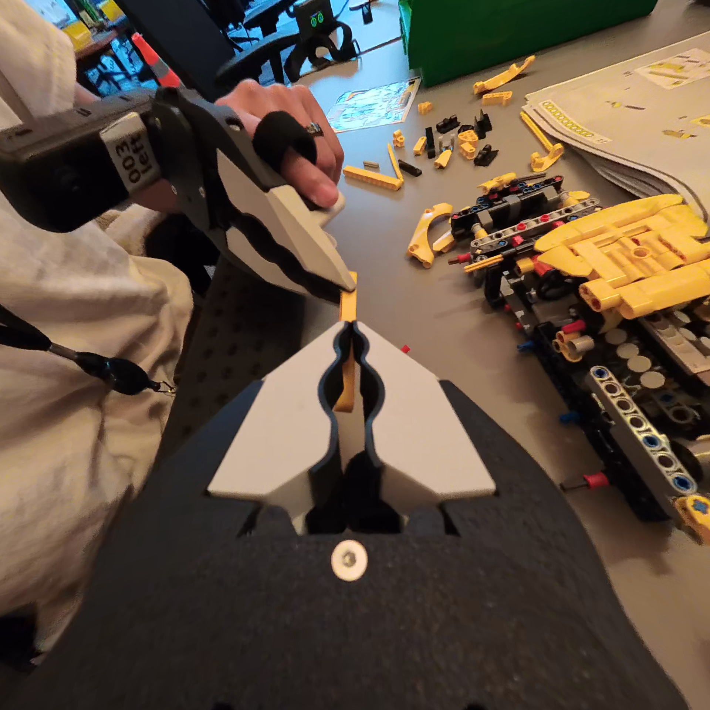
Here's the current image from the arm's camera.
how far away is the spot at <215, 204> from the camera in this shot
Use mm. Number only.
192
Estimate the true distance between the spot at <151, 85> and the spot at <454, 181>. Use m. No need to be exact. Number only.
4.50
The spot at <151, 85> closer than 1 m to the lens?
no
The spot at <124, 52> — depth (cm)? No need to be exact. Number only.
347
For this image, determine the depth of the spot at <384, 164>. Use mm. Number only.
350
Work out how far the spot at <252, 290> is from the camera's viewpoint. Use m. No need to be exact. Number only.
0.27
